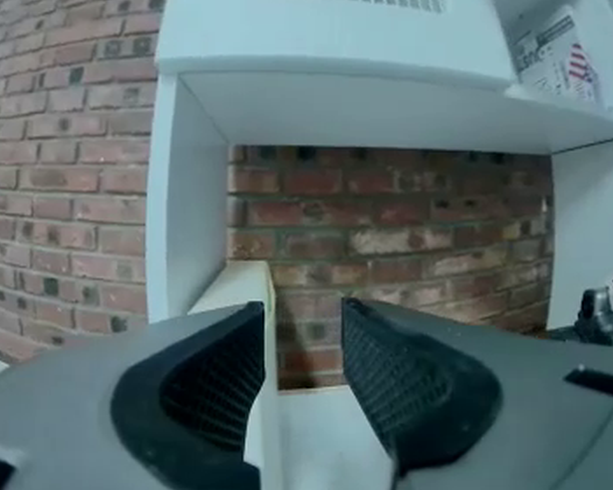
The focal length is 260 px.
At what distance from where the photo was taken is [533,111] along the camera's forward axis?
21.8 centimetres

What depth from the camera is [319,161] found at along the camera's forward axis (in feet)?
1.552

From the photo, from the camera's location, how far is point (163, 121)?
160 millimetres

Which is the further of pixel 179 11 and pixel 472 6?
pixel 472 6

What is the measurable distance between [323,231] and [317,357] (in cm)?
25.1

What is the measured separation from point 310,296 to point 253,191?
223 millimetres

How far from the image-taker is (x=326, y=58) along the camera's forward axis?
14.8 cm

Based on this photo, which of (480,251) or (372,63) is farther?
(480,251)

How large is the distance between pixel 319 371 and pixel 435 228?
0.368 m

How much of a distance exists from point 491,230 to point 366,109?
0.483 m

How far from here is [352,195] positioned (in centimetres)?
49.1

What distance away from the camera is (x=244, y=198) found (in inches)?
18.45

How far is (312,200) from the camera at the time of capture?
19.03 inches

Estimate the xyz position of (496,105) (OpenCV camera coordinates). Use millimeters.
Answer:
(196, -128, 211)

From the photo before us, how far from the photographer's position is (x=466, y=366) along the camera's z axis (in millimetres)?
63

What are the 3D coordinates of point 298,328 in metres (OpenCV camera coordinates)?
(-0.014, 0.160, 0.520)

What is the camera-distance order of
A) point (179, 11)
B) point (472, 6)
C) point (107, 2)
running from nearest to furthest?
point (179, 11)
point (472, 6)
point (107, 2)
